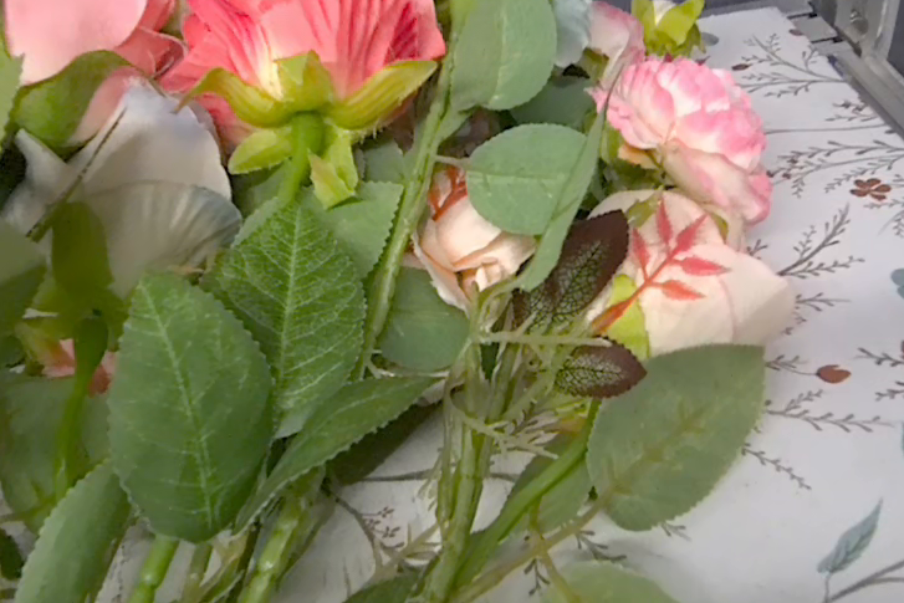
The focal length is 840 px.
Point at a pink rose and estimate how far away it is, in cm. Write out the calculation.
Location: (684, 118)
Endpoints: (618, 79), (766, 172)
Span in pixels = sqrt((766 - 618)^2 + (172 - 79)^2) = 175 px
Real span ≈ 5.1 cm
Depth = focal length * real span / span in pixels = 840 * 5.1 / 175 = 24.5 cm
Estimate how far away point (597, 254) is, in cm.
22.7
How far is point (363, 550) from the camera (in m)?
0.233
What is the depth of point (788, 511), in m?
0.231
